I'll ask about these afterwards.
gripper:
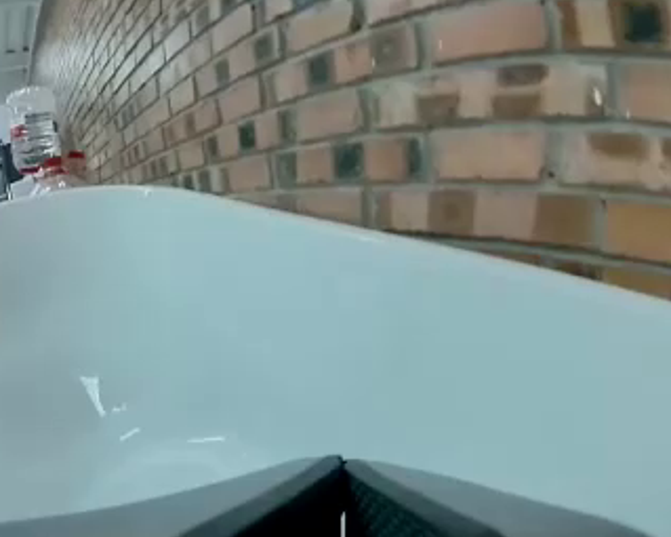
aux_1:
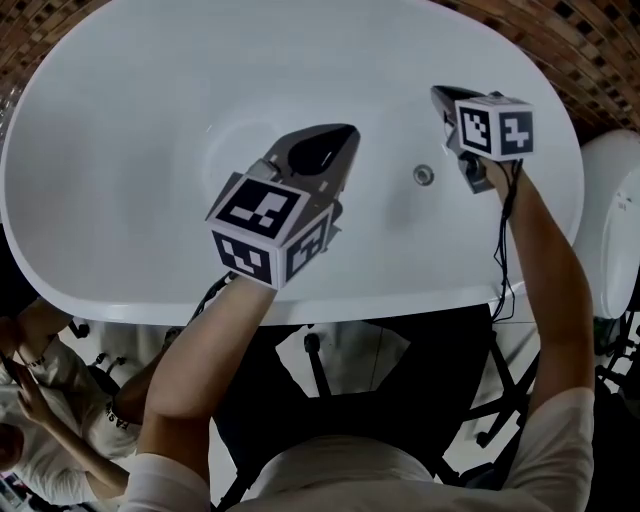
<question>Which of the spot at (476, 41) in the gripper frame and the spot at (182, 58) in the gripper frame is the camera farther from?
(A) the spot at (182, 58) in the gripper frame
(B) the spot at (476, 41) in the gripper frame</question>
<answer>A</answer>
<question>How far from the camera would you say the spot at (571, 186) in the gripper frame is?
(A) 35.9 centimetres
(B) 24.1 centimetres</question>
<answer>B</answer>
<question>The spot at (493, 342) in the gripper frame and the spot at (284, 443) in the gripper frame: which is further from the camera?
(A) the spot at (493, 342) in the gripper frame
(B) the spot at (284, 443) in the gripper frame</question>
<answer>B</answer>
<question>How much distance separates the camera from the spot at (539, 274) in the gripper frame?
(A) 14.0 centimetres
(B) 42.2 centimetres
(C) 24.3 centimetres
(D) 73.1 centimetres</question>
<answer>C</answer>
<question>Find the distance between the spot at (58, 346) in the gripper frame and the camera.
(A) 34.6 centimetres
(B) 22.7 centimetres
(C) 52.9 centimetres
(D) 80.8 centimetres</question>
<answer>C</answer>
